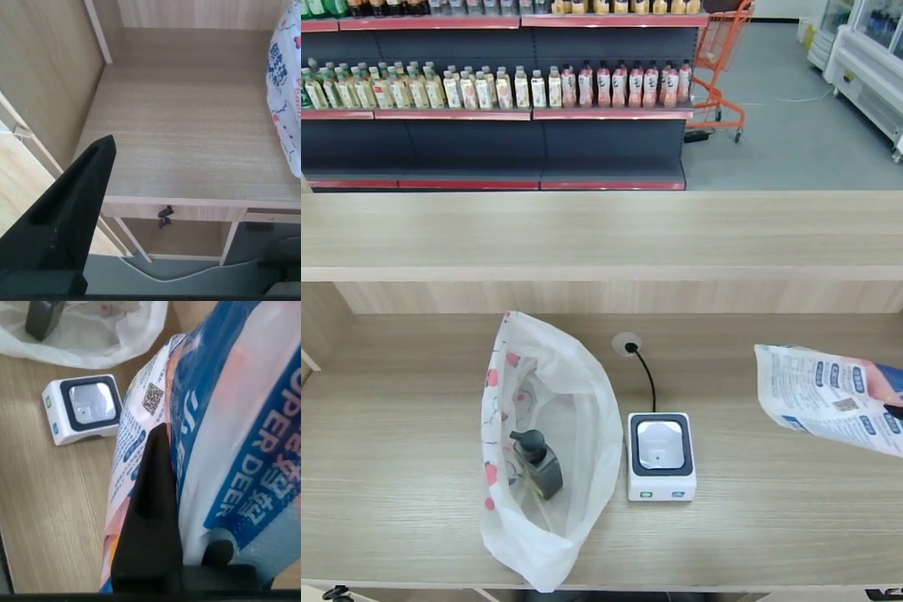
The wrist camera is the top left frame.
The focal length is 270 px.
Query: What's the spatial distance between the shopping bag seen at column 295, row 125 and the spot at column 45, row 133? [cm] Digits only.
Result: 40.4
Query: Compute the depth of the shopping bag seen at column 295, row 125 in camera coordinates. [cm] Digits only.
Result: 43.2
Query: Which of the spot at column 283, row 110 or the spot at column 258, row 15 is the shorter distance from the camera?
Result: spot at column 283, row 110
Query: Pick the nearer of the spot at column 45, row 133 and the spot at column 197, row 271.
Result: spot at column 45, row 133
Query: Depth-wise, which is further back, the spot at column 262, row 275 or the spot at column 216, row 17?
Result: spot at column 262, row 275
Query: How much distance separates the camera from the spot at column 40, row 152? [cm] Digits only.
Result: 48.0
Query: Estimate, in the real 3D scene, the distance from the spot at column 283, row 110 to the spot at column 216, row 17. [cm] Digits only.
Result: 32.3
